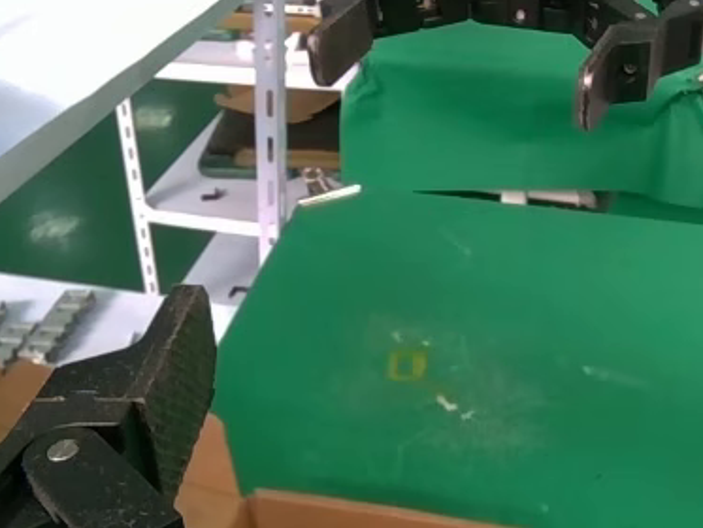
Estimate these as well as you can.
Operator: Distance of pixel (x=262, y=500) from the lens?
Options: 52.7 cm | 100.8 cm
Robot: 52.7 cm
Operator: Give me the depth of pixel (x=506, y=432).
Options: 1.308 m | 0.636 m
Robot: 0.636 m
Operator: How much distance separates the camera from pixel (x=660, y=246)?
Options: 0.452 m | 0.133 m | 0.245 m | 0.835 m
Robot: 0.835 m
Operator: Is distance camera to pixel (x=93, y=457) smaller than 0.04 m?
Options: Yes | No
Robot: No
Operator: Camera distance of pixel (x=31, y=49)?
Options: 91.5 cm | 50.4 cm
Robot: 50.4 cm
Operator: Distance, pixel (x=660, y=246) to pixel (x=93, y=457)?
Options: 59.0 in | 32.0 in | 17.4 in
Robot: 32.0 in
